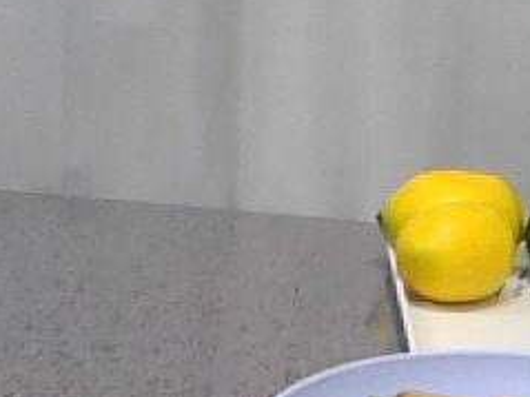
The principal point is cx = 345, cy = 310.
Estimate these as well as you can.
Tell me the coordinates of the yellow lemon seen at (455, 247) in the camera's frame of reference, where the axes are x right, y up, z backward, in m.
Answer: (0.059, 0.034, -0.581)
